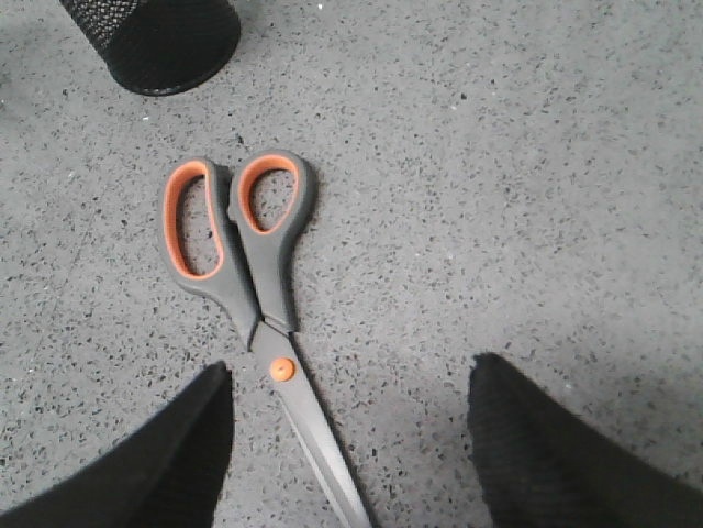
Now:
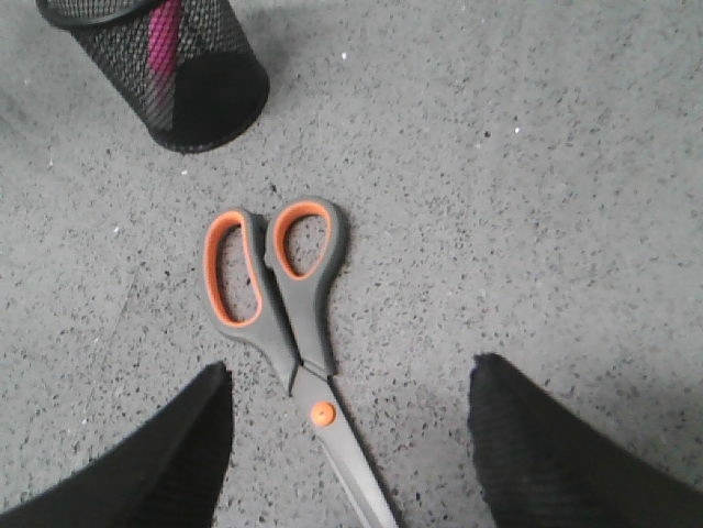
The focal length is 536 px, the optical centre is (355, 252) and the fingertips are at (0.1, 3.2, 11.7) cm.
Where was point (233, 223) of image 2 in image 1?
[196, 174]
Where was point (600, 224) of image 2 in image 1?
[570, 193]
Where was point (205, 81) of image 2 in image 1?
[172, 22]
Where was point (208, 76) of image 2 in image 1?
[175, 18]
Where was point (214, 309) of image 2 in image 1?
[173, 261]
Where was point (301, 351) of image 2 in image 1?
[262, 306]
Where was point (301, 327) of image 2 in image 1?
[264, 282]
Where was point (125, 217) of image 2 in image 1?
[81, 162]
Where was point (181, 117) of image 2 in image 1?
[145, 59]
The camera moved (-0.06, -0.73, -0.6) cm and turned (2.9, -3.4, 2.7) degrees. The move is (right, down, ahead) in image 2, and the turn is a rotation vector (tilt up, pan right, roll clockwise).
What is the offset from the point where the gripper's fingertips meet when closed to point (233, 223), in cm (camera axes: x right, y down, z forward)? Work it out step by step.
Same point in image 1: (196, 174)
Lens distortion: small
Corrected for the turn = (196, 174) rotated by (-2.9, 3.4, -2.7) degrees = (228, 209)
Disparity in y = 209 - 223 = -14 px
Pixels from centre = 209 - 252 = -43 px
Depth = (focal length * move down - pixels from centre * move ahead) / disparity = (536 * (-0.73) - (-43) * (-0.6)) / (-14) = (-391.28 - 25.8) / (-14) = -417.08 / (-14) = 29.8 cm
Right of the camera = (x - centre x) * depth / focal length = (233 - 355) * 29.8 / 536 = -6.8 cm
Down from the camera = (y - centre y) * depth / focal length = (223 - 252) * 29.8 / 536 = -1.6 cm
From the fingertips = (right, down, depth) - fingertips = (-6.8, -1.6, 29.8) - (0.1, 3.2, 11.7) = (-6.9, -4.8, 18.1) cm
Would closing now pinch that exact spot? no
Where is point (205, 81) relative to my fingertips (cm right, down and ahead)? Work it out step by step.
Same point in image 1: (172, 22)
Lens distortion: small
Corrected for the turn = (172, 22) rotated by (-2.9, 3.4, -2.7) degrees = (200, 65)
Disparity in y = 65 - 81 = -16 px
Pixels from centre = 65 - 252 = -187 px
Depth = (focal length * move down - pixels from centre * move ahead) / disparity = (536 * (-0.73) - (-187) * (-0.6)) / (-16) = (-391.28 - 112.2) / (-16) = -503.48 / (-16) = 31.5 cm
Right of the camera = (x - centre x) * depth / focal length = (205 - 355) * 31.5 / 536 = -8.8 cm
Down from the camera = (y - centre y) * depth / focal length = (81 - 252) * 31.5 / 536 = -10.0 cm
From the fingertips = (right, down, depth) - fingertips = (-8.8, -10.0, 31.5) - (0.1, 3.2, 11.7) = (-8.9, -13.2, 19.8) cm
Would closing now pinch that exact spot? no
